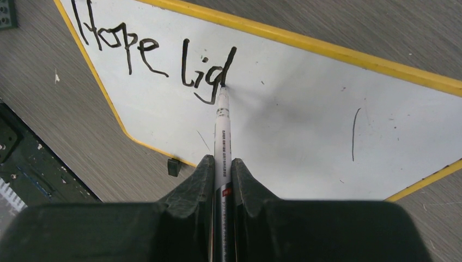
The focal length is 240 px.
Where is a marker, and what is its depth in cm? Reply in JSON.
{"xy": [223, 219], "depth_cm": 10.6}
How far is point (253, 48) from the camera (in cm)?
14.6
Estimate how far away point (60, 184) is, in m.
0.385
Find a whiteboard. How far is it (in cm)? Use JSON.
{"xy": [301, 92], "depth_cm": 15.9}
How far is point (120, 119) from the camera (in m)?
0.294
